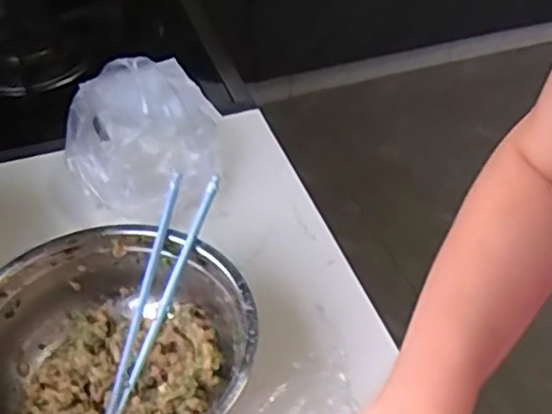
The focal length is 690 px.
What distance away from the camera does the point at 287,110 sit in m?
2.27

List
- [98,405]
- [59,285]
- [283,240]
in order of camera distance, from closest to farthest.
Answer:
[98,405] < [59,285] < [283,240]

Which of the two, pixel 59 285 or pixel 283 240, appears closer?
pixel 59 285

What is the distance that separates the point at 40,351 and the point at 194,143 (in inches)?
11.14

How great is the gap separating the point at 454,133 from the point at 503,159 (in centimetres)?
191.0

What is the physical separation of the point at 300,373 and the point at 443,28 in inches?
79.45

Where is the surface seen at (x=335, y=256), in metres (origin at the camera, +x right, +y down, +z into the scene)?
(0.057, 0.049, 0.676)

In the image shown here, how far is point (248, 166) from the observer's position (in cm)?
76.0

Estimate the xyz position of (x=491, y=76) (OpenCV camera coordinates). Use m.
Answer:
(0.728, -0.442, 2.384)

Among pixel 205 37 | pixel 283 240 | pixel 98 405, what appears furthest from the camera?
pixel 205 37

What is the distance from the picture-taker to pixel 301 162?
2160 mm

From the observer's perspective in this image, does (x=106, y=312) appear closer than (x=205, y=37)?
Yes

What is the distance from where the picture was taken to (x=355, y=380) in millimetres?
569

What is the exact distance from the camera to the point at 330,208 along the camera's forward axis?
208.5 cm

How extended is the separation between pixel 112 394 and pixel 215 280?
0.408 ft

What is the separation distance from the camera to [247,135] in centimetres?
81.6

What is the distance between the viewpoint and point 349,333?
1.991 feet

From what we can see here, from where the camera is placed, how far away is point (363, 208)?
2.09 m

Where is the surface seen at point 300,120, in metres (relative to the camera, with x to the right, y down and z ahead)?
(0.077, -0.281, 2.266)

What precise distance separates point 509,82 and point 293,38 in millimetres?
748

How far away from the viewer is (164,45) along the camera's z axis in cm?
214.4

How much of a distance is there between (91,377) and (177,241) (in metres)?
0.13
